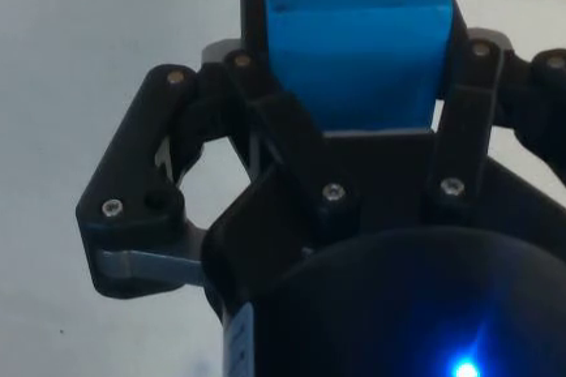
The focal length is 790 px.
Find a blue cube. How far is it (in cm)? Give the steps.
Position in the image: (359, 8)
Edge pixels: (268, 29), (450, 21)
Span in the image = √((450 − 268)² + (29 − 21)²) = 182 px
Actual span ≈ 4.1 cm
Depth = focal length × actual span ÷ span in the image = 790 × 4.1 ÷ 182 = 17.8 cm
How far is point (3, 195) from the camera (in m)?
0.570
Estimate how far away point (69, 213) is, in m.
0.585
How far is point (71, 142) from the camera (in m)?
0.537
